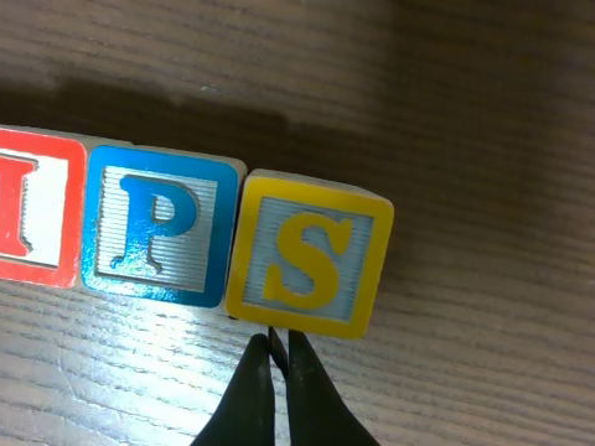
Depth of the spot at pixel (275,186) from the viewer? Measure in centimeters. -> 7.6 cm.
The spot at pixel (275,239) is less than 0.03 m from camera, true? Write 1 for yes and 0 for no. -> 0
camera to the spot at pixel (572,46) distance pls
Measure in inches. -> 4.2 in.
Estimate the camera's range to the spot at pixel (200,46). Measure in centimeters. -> 10.1 cm.
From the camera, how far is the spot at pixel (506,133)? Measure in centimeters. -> 10.9 cm.
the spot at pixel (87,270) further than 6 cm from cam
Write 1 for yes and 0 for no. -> 1
